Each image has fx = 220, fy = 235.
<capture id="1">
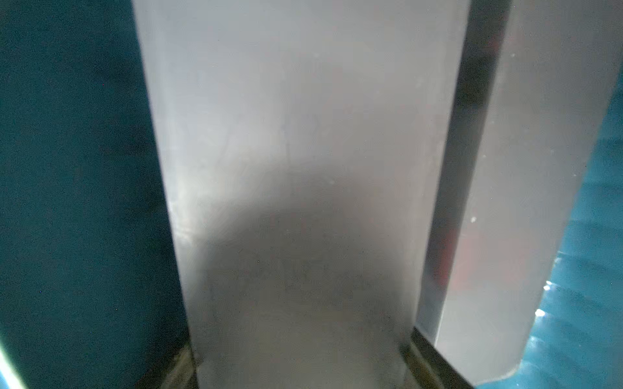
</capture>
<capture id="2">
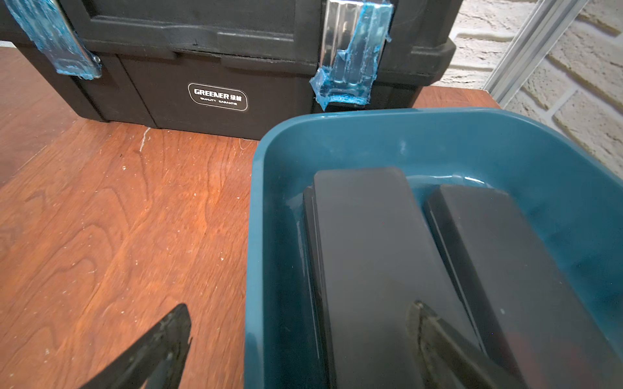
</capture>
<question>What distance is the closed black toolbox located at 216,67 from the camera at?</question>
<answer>roughly 18.7cm</answer>
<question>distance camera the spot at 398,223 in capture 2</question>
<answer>roughly 15.0cm</answer>
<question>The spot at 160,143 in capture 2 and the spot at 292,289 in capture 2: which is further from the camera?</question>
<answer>the spot at 160,143 in capture 2</answer>
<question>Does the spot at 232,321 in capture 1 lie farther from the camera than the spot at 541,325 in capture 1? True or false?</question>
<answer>false</answer>
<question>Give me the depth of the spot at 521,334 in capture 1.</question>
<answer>roughly 12.9cm</answer>
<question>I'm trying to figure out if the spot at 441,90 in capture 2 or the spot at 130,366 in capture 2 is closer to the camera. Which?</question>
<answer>the spot at 130,366 in capture 2</answer>
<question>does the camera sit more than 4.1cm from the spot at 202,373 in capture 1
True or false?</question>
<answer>true</answer>
